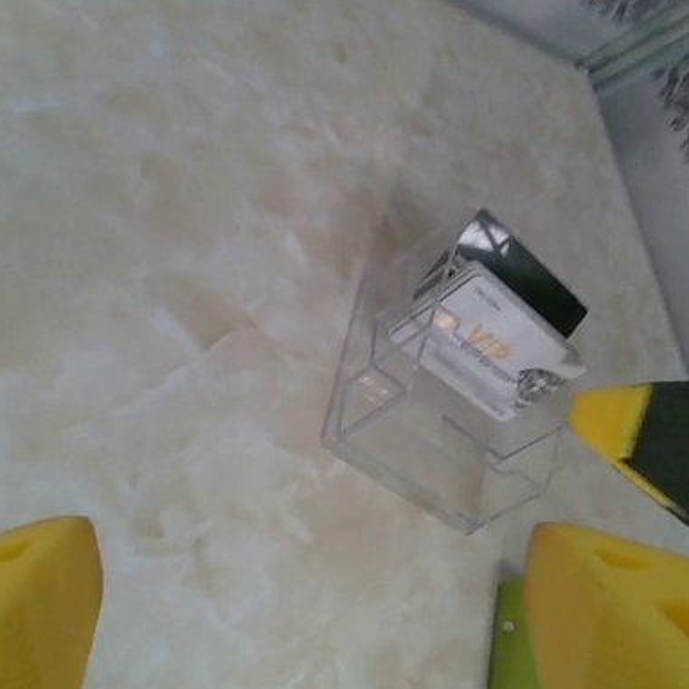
Q1. How much further along its pointing direction must the tool tip go to reach the level of the holder seen at (454, 427), in centimetres?
A1. Approximately 24.2 cm.

Q2. Does the holder seen at (454, 427) lie on the left-hand or right-hand side of the gripper?
A2. Right.

